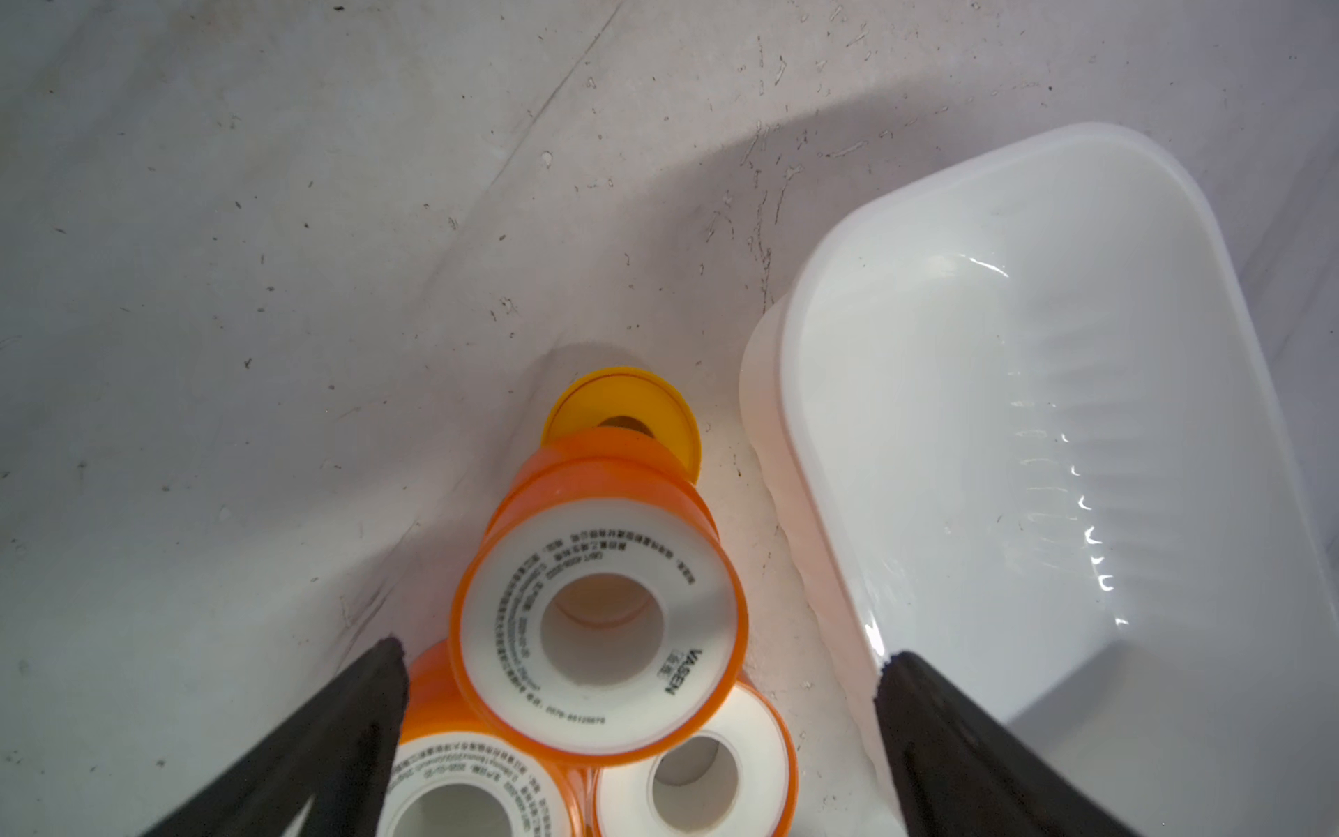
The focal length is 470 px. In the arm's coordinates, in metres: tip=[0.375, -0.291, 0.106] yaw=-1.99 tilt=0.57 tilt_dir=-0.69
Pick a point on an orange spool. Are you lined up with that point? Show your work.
Orange spool: pixel (597, 640)
Where the gripper would land: (641, 629)
Error right in the picture ≈ -0.011 m
Error up in the picture ≈ -0.004 m
Picture right, in the arm's axes = (cos(yaw), sin(yaw)) = (cos(-1.99), sin(-1.99)) = (-0.407, -0.913)
Picture up, in the arm's axes = (-sin(yaw), cos(yaw)) = (0.913, -0.407)
Move = error right · picture right + error up · picture up = -0.011 · (-0.407, -0.913) + (-0.004) · (0.913, -0.407) = (0.001, 0.012) m
New position = tip + move = (0.375, -0.291) + (0.001, 0.012) = (0.376, -0.279) m
Length of the move = √(0.001² + 0.012²) = 0.012 m
Lined up (within 0.02 m)? 0.012 < 0.02, so yes
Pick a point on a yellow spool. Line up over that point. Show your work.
Yellow spool: pixel (621, 396)
Where the gripper would land: (641, 629)
Error right in the picture ≈ -0.002 m
Error up in the picture ≈ 0.061 m
Picture right, in the arm's axes = (cos(yaw), sin(yaw)) = (cos(-1.99), sin(-1.99)) = (-0.407, -0.913)
Picture up, in the arm's axes = (-sin(yaw), cos(yaw)) = (0.913, -0.407)
Move = error right · picture right + error up · picture up = -0.002 · (-0.407, -0.913) + 0.061 · (0.913, -0.407) = (0.057, -0.023) m
New position = tip + move = (0.375, -0.291) + (0.057, -0.023) = (0.432, -0.314) m
Length of the move = √(0.057² + (-0.023)²) = 0.061 m
Lined up before the move (within 0.02 m)? 0.061 ≥ 0.02, so no
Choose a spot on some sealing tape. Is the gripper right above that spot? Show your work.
Sealing tape: pixel (732, 792)
Where the gripper would land: (641, 629)
Error right in the picture ≈ 0.038 m
Error up in the picture ≈ -0.068 m
Picture right, in the arm's axes = (cos(yaw), sin(yaw)) = (cos(-1.99), sin(-1.99)) = (-0.407, -0.913)
Picture up, in the arm's axes = (-sin(yaw), cos(yaw)) = (0.913, -0.407)
Move = error right · picture right + error up · picture up = 0.038 · (-0.407, -0.913) + (-0.068) · (0.913, -0.407) = (-0.078, -0.007) m
New position = tip + move = (0.375, -0.291) + (-0.078, -0.007) = (0.297, -0.298) m
Length of the move = √((-0.078)² + (-0.007)²) = 0.078 m
Lined up (within 0.02 m)? 0.078 ≥ 0.02, so no
